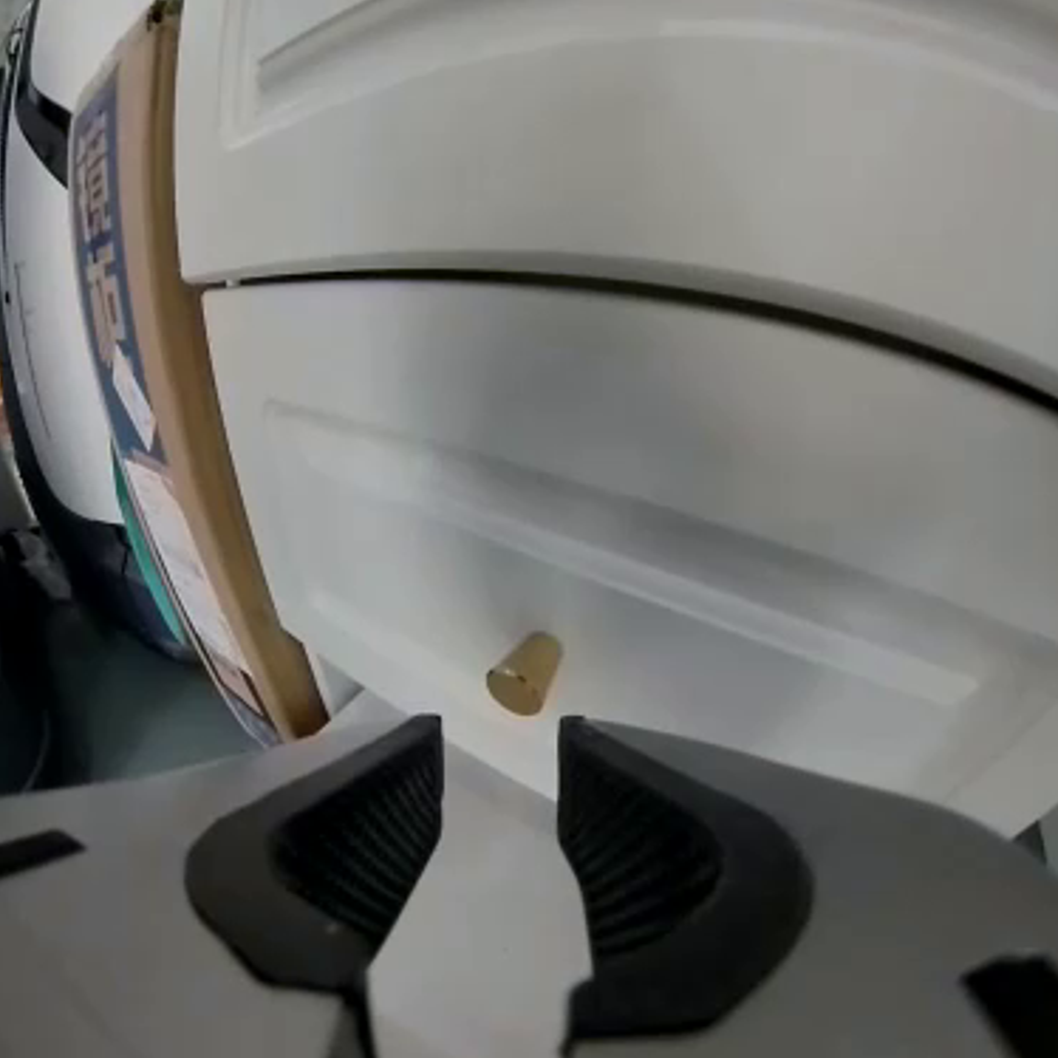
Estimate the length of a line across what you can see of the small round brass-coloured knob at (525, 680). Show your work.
Actual size ~ 2.8 cm
Edges: (500, 706), (562, 644)
Apparent size = sqrt((562 - 500)**2 + (706 - 644)**2) = 88 px
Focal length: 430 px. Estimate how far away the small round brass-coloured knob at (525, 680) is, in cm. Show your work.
Distance from the camera = focal length * actual size / apparent size = 430 * 2.8 / 88 = 13.7 cm
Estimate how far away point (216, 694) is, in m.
0.53
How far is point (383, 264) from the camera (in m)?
0.10
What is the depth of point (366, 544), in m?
0.17
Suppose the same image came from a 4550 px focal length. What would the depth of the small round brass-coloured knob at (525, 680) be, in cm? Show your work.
Distance from the camera = focal length * actual size / apparent size = 4550 * 2.8 / 88 = 144.8 cm
